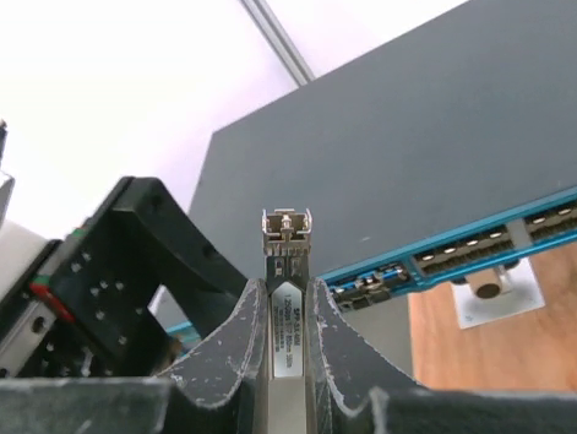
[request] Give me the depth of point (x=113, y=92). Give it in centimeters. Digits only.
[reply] 83.1
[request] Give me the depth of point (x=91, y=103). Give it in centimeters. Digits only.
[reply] 84.1
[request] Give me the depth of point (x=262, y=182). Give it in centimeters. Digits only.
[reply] 44.6
